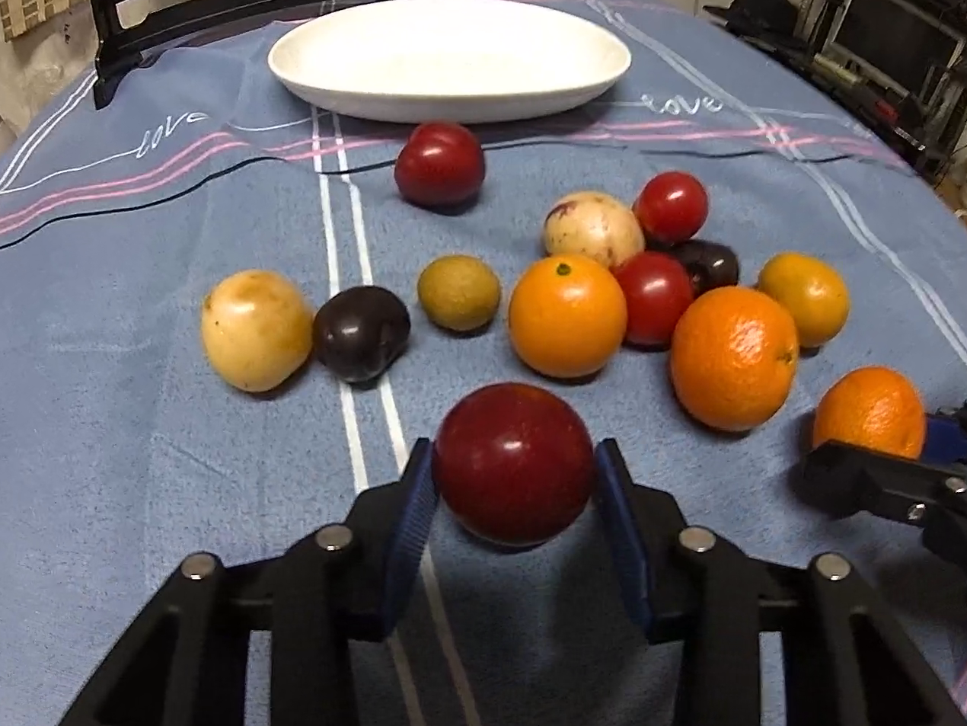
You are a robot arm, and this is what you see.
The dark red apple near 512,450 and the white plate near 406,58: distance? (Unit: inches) About 12.7 inches, straight-line.
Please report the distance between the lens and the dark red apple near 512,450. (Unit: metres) Its depth is about 0.097 metres.
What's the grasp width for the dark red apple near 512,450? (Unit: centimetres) I'd put it at 3.9 centimetres.
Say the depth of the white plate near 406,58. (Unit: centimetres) Estimated at 30.5 centimetres.
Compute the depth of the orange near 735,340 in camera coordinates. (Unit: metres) About 0.123 metres from the camera.
